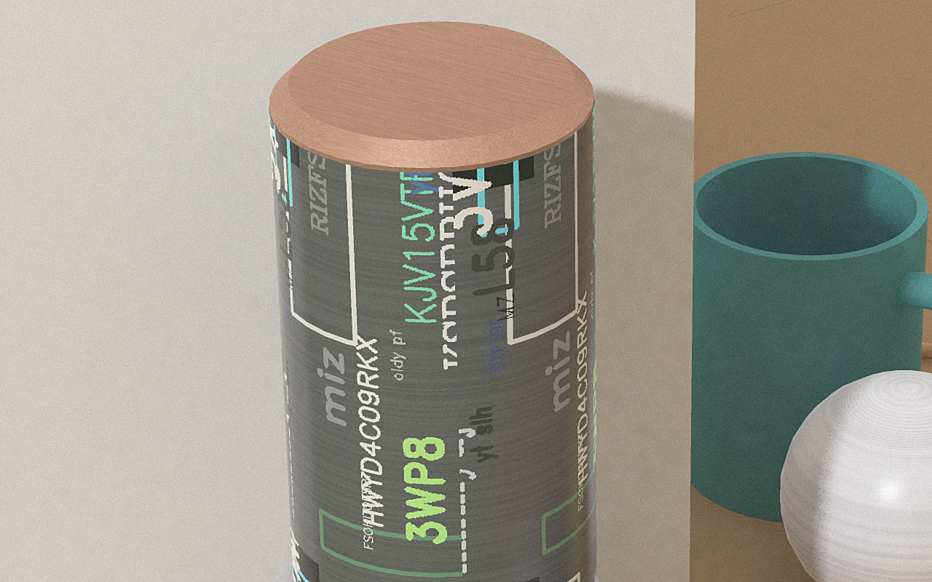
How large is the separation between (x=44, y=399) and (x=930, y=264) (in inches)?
16.89

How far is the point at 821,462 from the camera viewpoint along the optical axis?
0.927m

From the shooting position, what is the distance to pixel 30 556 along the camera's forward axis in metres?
0.800

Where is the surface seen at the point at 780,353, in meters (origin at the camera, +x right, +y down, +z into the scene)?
(0.087, 0.017, 0.974)

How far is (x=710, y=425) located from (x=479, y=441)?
29.1cm

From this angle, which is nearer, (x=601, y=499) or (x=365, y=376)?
(x=365, y=376)

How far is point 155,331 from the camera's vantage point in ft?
2.601

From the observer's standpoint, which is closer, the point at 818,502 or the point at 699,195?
the point at 818,502

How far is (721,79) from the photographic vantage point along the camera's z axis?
126.6 cm

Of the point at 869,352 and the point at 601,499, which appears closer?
the point at 601,499

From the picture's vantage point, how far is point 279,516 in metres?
0.833

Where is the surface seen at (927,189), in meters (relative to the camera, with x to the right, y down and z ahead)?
(0.155, -0.034, 1.184)

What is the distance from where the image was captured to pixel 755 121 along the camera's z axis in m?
1.234

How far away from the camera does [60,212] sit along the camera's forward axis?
30.21 inches

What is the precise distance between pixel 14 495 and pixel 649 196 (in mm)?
172

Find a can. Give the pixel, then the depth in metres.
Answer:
(437, 306), 0.701 metres

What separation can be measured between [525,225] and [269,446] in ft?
0.476

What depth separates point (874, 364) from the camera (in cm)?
98.0
